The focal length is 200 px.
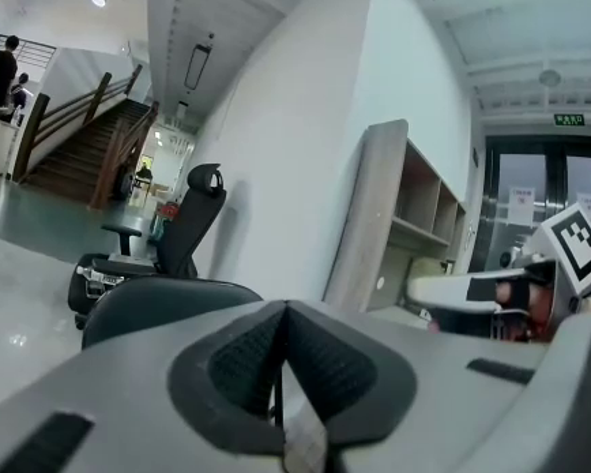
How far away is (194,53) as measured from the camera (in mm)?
1611

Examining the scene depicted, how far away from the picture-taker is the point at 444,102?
0.868 m

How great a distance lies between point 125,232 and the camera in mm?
952

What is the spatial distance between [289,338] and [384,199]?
0.459 metres

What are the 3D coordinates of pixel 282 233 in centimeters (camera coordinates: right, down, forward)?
(-4.3, -0.8, 68.1)

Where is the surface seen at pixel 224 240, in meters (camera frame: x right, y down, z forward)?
(-0.410, 0.031, 1.146)

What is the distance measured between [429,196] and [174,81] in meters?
4.224

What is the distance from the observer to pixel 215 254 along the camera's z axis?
48.35 inches

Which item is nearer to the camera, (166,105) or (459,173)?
(459,173)

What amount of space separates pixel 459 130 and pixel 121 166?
15.750 feet

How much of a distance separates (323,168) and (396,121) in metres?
0.244

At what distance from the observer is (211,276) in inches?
47.63

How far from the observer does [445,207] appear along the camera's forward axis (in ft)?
2.796

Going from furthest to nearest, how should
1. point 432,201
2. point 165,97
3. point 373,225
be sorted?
1. point 165,97
2. point 432,201
3. point 373,225

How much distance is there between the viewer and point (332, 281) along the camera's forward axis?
57.7cm

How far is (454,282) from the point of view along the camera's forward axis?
151 mm

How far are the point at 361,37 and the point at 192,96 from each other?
13.140 ft

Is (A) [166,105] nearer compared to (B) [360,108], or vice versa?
(B) [360,108]

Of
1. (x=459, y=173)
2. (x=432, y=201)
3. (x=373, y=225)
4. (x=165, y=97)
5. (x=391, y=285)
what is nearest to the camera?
(x=373, y=225)

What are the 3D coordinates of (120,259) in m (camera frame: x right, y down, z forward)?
(-0.893, 0.155, 0.866)

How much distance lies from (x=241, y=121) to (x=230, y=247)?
998 millimetres

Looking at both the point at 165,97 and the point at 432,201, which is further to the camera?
the point at 165,97

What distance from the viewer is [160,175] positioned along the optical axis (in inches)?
153.74
